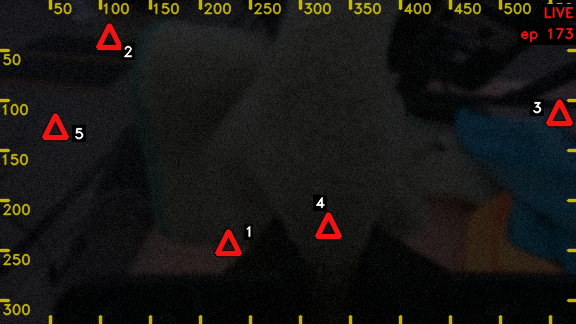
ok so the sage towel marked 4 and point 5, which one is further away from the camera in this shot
point 5
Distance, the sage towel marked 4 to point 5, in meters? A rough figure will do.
2.58
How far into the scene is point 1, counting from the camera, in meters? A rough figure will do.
0.11
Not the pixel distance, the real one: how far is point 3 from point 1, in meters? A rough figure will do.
0.56
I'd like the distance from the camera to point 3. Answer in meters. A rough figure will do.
0.44
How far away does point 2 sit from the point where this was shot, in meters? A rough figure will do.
3.13
